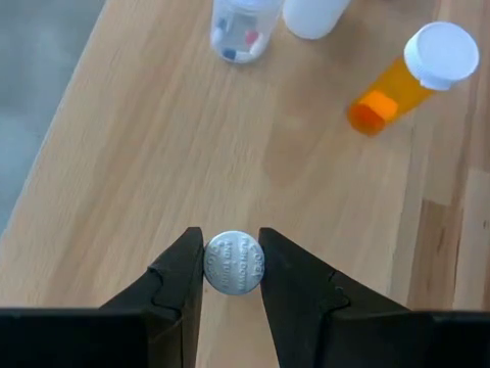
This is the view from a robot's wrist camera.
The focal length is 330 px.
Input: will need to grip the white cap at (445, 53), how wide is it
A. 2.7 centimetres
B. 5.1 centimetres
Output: A. 2.7 centimetres
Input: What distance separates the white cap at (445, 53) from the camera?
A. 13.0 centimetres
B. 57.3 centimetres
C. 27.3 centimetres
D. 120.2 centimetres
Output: A. 13.0 centimetres
